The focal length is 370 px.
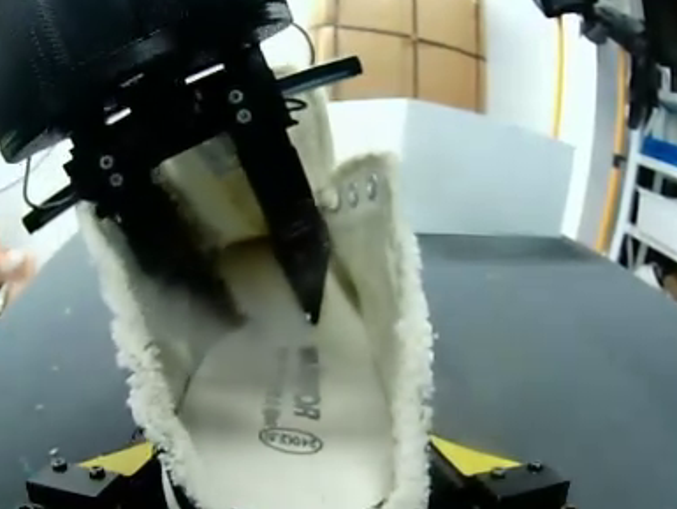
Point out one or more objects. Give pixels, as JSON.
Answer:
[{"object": "white fleece-lined shoe", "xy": [380, 291]}]

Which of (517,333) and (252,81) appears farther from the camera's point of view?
(517,333)

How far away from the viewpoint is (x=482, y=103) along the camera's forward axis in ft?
5.185

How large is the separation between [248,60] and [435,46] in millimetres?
1633

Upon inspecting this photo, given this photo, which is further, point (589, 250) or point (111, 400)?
point (589, 250)

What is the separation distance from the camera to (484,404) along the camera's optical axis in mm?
157

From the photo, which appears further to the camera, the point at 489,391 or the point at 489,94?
the point at 489,94

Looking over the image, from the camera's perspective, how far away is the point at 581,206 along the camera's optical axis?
1.821 m

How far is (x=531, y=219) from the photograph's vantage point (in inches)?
18.06

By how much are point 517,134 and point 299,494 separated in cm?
45.2

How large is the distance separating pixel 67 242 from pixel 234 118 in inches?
13.54

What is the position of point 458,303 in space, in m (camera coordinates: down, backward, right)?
(0.033, -0.255, 0.086)

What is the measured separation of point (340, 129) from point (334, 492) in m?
0.519

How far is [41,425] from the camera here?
0.360ft

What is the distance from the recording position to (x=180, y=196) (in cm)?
13.6

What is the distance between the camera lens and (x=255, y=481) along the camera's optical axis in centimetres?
7.7

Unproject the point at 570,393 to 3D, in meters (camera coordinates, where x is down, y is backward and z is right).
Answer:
(0.069, -0.165, 0.130)

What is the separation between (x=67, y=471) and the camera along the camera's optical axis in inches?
2.38
